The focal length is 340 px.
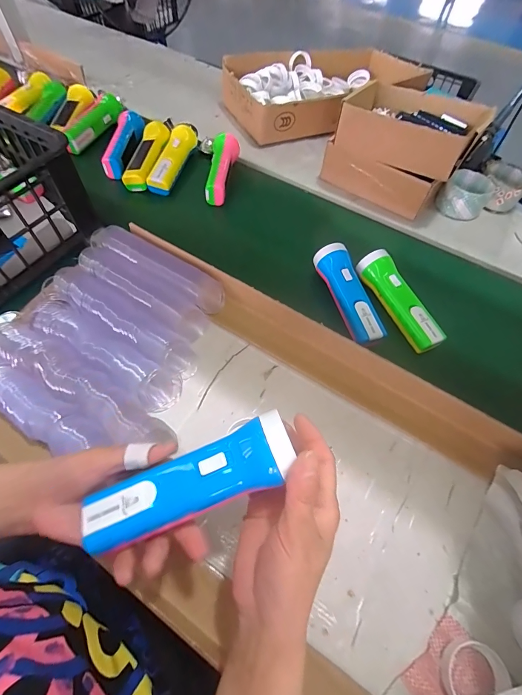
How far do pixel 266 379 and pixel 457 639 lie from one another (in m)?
0.311

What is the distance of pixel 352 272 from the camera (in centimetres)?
49.2

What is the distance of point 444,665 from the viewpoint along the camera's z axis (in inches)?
11.78

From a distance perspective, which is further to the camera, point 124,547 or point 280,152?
point 280,152

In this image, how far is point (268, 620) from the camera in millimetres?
215

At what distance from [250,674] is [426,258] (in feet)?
1.993

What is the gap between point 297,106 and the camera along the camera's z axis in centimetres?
64.3

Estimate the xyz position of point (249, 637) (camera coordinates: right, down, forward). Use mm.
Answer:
(-8, 191, 222)

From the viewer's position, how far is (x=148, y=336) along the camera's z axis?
0.427 meters

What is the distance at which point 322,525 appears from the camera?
0.235 m

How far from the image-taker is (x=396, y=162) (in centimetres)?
55.8

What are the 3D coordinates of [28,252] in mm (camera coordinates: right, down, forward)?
(-334, -137, 483)

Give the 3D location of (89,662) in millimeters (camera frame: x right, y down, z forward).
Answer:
(-121, 223, 238)

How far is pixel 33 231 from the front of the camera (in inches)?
18.81

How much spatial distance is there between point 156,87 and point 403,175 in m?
0.708

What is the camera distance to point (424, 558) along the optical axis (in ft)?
1.128

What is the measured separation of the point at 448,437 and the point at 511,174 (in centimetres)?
55.1

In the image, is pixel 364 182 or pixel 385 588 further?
pixel 364 182

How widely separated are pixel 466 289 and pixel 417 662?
1.643 ft

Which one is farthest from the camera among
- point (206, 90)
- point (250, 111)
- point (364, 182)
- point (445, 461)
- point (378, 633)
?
point (206, 90)

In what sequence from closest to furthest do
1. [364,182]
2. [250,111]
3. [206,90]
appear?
[364,182] < [250,111] < [206,90]

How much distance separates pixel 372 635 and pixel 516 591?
0.491 ft

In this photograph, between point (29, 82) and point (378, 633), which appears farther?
point (29, 82)
